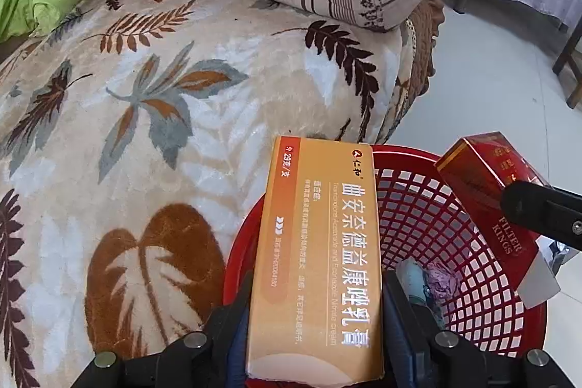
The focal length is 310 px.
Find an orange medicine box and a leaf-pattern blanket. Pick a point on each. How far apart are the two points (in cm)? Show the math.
Orange medicine box: at (320, 261), depth ≈ 10.8 cm
Leaf-pattern blanket: at (118, 144), depth ≈ 21.5 cm
Offset in the image plane ≈ 17.8 cm
Depth offset = 21.5 - 10.8 = 10.7 cm
Distance = √(offset in the image plane² + depth offset²) = √(17.8² + 10.7²) = 20.8 cm
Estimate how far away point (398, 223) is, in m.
0.280
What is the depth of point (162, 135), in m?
0.223
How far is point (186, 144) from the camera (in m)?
0.221
